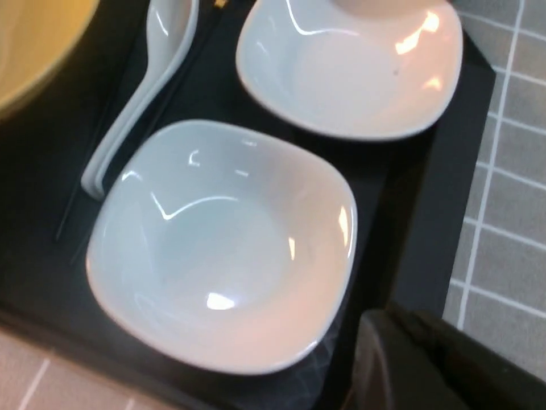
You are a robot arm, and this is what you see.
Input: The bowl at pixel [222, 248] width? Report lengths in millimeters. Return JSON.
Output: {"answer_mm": 131}
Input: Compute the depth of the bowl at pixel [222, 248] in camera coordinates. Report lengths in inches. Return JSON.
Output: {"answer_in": 11.6}
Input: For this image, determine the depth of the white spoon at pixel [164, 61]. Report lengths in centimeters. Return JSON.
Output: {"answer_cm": 33.8}
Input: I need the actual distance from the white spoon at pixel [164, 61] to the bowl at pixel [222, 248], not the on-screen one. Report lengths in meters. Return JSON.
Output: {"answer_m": 0.132}
